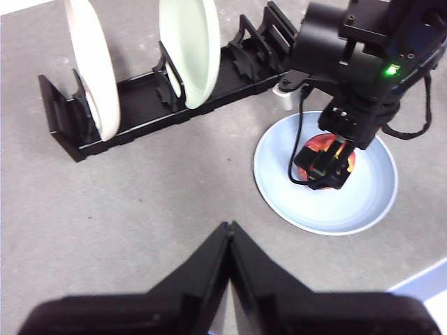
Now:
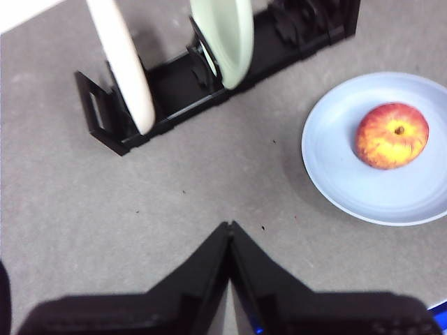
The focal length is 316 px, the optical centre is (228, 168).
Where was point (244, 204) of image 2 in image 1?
[199, 214]
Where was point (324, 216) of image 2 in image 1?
[270, 227]
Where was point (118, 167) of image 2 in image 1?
[72, 173]
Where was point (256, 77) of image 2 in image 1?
[215, 103]
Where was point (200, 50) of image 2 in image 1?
[165, 73]
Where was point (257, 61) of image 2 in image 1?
[217, 89]
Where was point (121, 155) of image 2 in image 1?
[77, 162]
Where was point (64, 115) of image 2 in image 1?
[16, 118]
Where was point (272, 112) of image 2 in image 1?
[228, 134]
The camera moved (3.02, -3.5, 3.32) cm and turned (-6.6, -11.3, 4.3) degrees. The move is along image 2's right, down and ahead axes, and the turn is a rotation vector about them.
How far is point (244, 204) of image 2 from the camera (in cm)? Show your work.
Match in image 1: (199, 214)
Lens distortion: small
Corrected for the turn = (199, 214) rotated by (6.6, 11.3, -4.3) degrees = (264, 177)
Parallax in y = 177 - 204 = -27 px
Pixels from centre = 177 - 168 = 9 px
Depth = (focal length × move down - pixels from centre × move ahead) / parallax = (316 × (-3.5) - 9 × 3.32) / (-27) = (-1106 - 29.88) / (-27) = -1135.88 / (-27) = 42.1 cm
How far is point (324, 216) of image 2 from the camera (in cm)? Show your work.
Match in image 1: (270, 227)
Lens distortion: small
Corrected for the turn = (270, 227) rotated by (6.6, 11.3, -4.3) degrees = (338, 186)
Parallax in y = 186 - 216 = -30 px
Pixels from centre = 186 - 168 = 18 px
Depth = (focal length × move down - pixels from centre × move ahead) / parallax = (316 × (-3.5) - 18 × 3.32) / (-30) = (-1106 - 59.76) / (-30) = -1165.76 / (-30) = 38.9 cm
